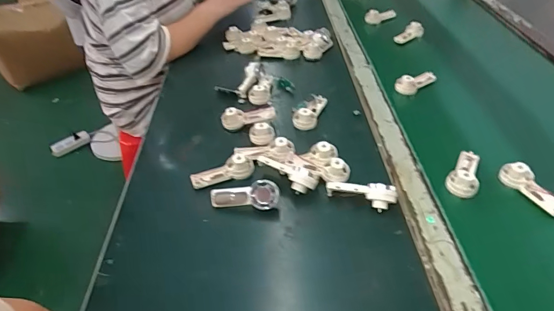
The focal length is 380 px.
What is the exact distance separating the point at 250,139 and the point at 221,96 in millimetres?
153

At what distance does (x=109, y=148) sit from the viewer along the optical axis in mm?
1608

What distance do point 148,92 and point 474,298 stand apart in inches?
32.73

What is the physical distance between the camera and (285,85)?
29.56 inches

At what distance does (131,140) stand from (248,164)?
0.611 meters

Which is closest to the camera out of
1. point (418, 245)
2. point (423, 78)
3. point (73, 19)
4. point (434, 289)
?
point (434, 289)

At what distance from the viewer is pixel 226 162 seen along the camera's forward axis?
57.7cm

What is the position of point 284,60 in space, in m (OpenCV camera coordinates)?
(0.017, -0.209, 0.837)

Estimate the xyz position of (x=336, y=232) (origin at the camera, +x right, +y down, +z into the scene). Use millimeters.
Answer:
(78, 102, 501)

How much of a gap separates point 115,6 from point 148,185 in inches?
16.13

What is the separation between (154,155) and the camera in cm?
61.8

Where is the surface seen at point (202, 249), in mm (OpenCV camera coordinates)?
(-97, 122, 495)

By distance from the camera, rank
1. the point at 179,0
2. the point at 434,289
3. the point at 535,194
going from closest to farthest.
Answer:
the point at 434,289
the point at 535,194
the point at 179,0

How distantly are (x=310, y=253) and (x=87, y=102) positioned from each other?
1790mm

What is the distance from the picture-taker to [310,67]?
0.831m

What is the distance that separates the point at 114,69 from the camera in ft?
3.056

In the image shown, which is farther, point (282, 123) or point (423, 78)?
point (423, 78)

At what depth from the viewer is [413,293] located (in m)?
0.430

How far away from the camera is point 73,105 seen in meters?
1.874

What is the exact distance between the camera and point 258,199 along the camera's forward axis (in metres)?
0.519

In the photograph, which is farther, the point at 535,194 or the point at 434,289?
the point at 535,194

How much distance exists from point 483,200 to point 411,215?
11.8 cm

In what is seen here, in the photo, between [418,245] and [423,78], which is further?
[423,78]
